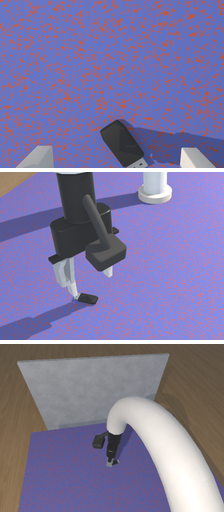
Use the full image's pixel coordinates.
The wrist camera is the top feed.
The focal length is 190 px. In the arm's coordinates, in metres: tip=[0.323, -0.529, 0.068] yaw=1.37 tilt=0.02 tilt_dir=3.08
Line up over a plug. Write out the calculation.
Plug: at (124, 146)
Going straight down, the gripper lands at: (116, 130)
Error right in the picture: about 0.006 m
Error up in the picture: about -0.012 m
Picture right, in the arm's axes = (cos(yaw), sin(yaw)) = (cos(1.37), sin(1.37)) = (0.199, 0.980)
Picture up, in the arm's axes = (-sin(yaw), cos(yaw)) = (-0.980, 0.199)
Move = error right * picture right + error up * picture up = 0.006 * (0.199, 0.980) + (-0.012) * (-0.980, 0.199) = (0.013, 0.003) m
New position = tip + move = (0.323, -0.529) + (0.013, 0.003) = (0.336, -0.526) m
Distance to move = sqrt(0.013^2 + 0.003^2) = 0.013 m
Already lined up (within 0.02 m)? 0.013 < 0.02, so yes
